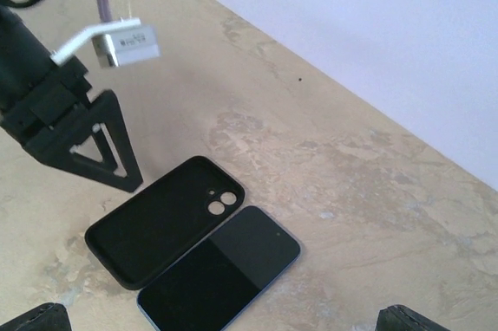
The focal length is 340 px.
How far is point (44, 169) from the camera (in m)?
0.352
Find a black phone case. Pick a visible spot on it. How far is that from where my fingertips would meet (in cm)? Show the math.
Where the fingertips would meet: pixel (222, 324), depth: about 9.6 cm
Black phone case: pixel (149, 231), depth: about 31.9 cm
Ahead = object depth - fingertip depth = 31.9 - 9.6 = 22.3 cm
Right of the fingertips: about -6.7 cm
Down from the fingertips: about -0.9 cm
Straight-line distance = sqrt(ahead^2 + right^2 + down^2) = sqrt(22.3^2 + (-6.7)^2 + (-0.9)^2) = 23.3 cm
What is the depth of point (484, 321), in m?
0.307
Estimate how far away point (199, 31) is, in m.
0.510
